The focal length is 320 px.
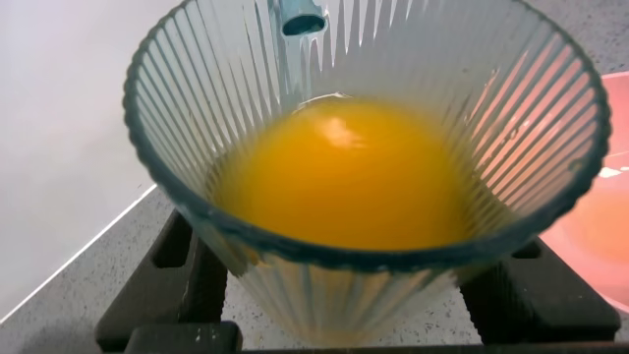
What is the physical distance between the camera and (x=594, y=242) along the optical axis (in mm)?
205

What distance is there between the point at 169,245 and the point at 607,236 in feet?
0.859

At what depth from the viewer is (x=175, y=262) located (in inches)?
3.11

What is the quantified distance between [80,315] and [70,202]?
5.04 inches

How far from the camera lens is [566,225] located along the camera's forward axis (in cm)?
21.1

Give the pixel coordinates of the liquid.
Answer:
(343, 172)

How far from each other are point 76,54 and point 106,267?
0.239 metres

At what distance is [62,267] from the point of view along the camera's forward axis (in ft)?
1.322

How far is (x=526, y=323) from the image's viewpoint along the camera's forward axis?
6.4 cm

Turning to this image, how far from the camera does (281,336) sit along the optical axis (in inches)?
10.23

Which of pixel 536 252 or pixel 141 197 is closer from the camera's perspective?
pixel 536 252

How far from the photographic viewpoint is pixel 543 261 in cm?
7.3

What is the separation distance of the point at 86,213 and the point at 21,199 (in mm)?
66

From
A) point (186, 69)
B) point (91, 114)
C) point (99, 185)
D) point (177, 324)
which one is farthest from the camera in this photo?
point (99, 185)

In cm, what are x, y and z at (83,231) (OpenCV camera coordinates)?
(-28.1, 6.9, 39.2)

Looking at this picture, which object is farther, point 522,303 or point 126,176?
point 126,176

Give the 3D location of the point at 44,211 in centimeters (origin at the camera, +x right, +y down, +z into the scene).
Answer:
(-29.4, 4.0, 35.0)

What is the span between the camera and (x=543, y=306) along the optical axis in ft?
0.210
